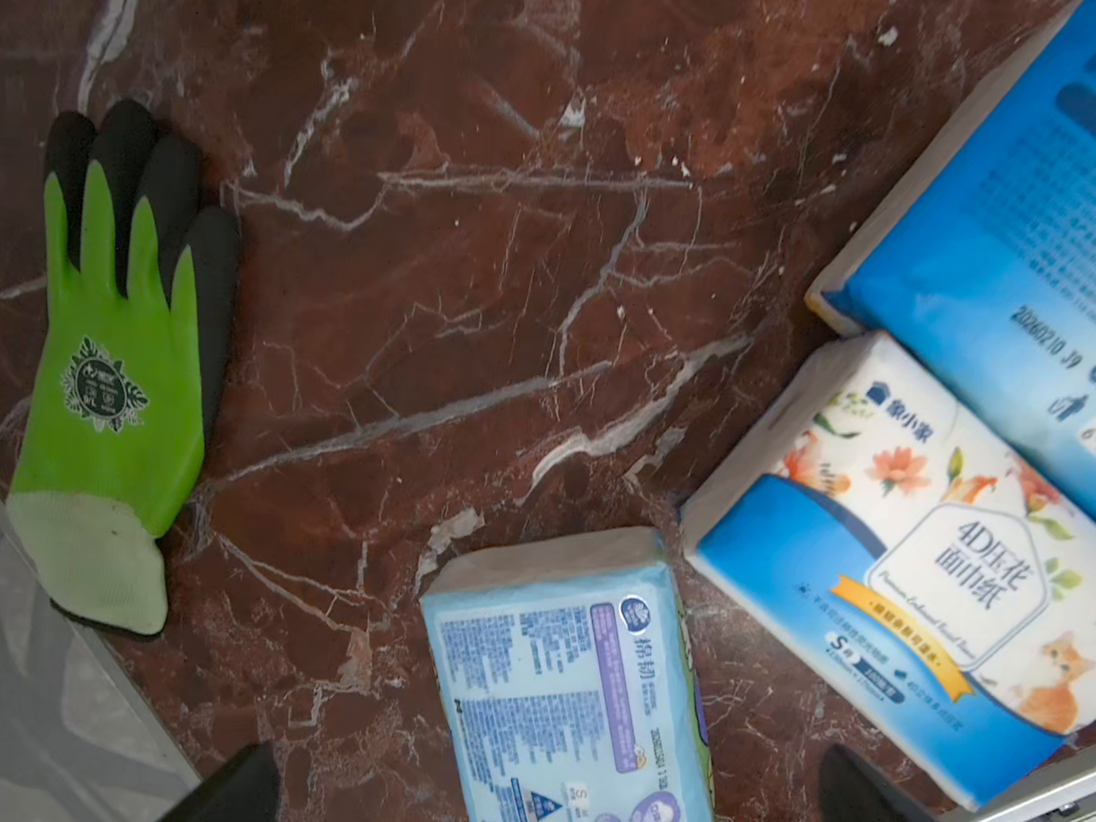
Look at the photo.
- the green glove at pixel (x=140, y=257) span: 23.9 cm
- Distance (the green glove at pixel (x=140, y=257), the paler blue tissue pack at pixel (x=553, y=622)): 24.4 cm
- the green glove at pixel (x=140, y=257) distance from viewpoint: 24.7 cm
